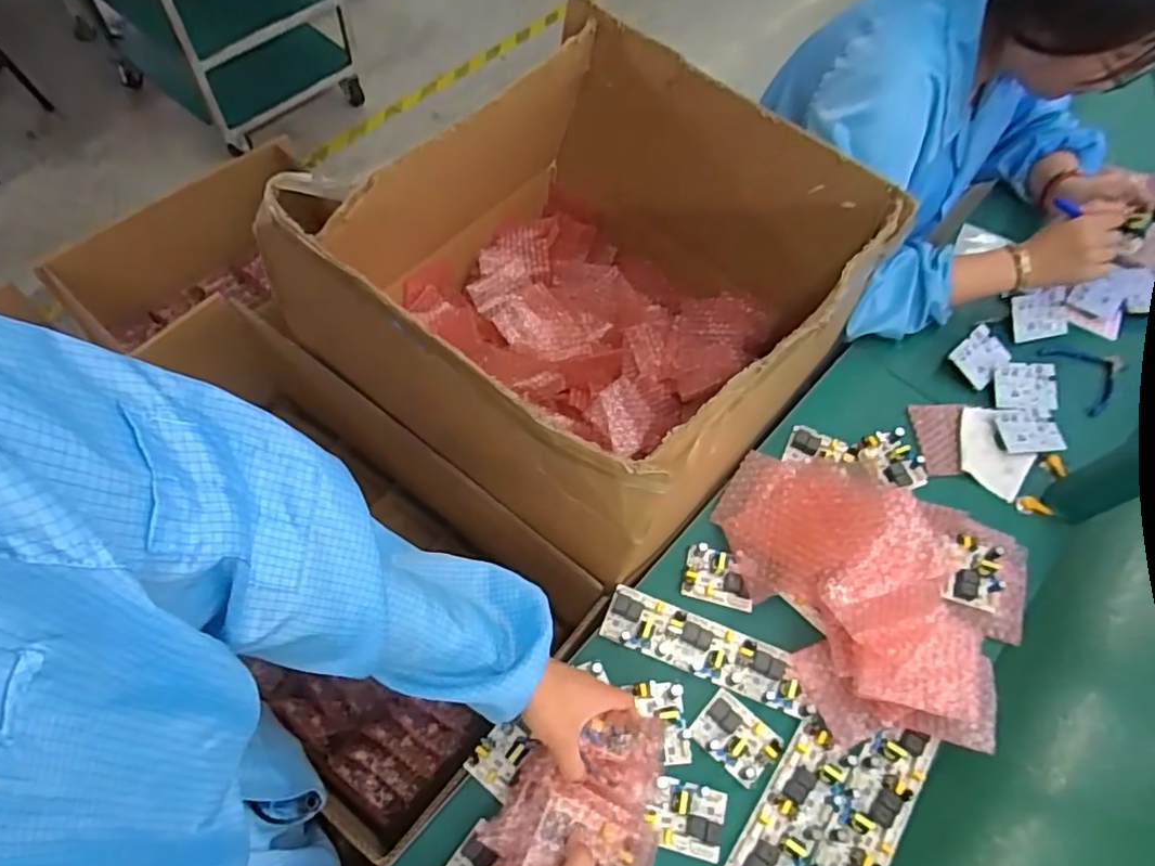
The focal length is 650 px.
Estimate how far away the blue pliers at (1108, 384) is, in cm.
90.5
